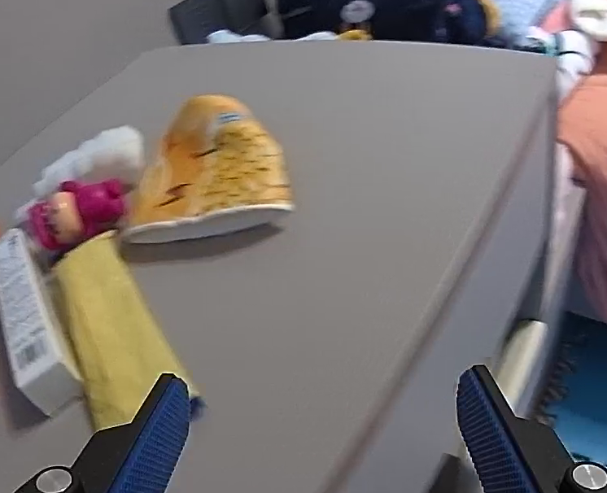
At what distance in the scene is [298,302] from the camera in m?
0.23

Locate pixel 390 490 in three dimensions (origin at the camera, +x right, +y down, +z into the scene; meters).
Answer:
(0.043, 0.122, 0.227)

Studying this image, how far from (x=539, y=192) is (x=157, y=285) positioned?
0.29m

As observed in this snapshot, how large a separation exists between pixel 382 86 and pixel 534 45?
54.6cm

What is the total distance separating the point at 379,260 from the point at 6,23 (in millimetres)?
491

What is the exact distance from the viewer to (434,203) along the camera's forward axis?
0.814 ft

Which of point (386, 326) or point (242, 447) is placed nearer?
point (242, 447)

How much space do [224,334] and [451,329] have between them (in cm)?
10.8

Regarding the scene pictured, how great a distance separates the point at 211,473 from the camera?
0.574 feet

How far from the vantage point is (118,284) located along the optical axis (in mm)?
249

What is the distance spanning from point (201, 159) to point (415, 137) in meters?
0.13

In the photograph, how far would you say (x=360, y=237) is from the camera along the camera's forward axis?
0.25 meters

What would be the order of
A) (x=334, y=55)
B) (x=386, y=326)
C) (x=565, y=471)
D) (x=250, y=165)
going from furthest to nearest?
1. (x=334, y=55)
2. (x=250, y=165)
3. (x=386, y=326)
4. (x=565, y=471)

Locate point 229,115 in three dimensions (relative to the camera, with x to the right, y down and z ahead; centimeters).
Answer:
(-4.3, -7.6, 28.3)

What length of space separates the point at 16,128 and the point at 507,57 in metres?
0.51

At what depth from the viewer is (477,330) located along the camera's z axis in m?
0.28

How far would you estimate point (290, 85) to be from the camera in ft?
1.29

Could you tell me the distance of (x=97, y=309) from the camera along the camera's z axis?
0.770ft

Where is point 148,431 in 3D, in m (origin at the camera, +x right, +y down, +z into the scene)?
(-0.032, 0.038, 0.094)

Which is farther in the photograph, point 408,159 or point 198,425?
point 408,159

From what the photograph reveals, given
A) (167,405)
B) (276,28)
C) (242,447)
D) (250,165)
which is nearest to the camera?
(167,405)

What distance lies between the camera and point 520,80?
313 mm

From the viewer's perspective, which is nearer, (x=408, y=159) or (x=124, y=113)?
(x=408, y=159)
